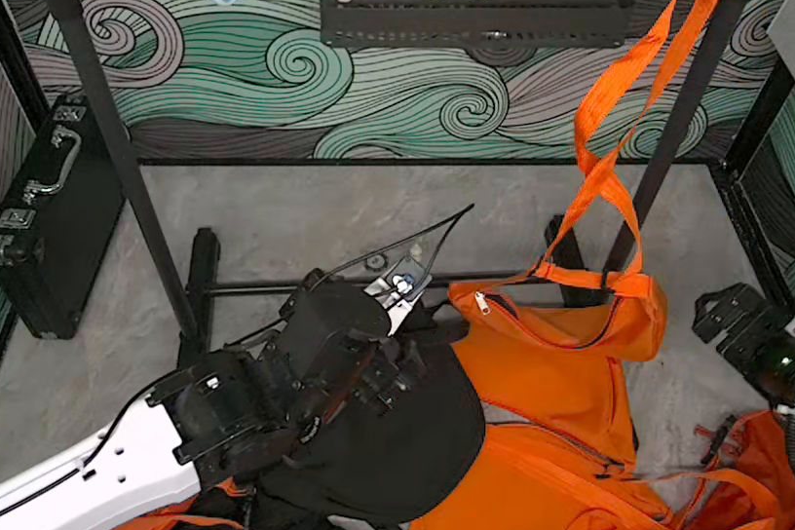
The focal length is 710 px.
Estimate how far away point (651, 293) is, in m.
0.739
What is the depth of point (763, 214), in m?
1.216
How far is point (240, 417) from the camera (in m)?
0.477
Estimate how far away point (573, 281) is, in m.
0.758
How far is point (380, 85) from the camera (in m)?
1.169
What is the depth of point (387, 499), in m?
0.821
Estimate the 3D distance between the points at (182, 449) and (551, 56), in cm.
88.8
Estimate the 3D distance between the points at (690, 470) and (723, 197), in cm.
51.2
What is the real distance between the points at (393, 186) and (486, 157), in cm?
18.5
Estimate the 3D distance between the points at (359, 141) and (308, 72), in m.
0.164
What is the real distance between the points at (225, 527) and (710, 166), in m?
0.997
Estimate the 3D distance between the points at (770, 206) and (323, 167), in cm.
75.9
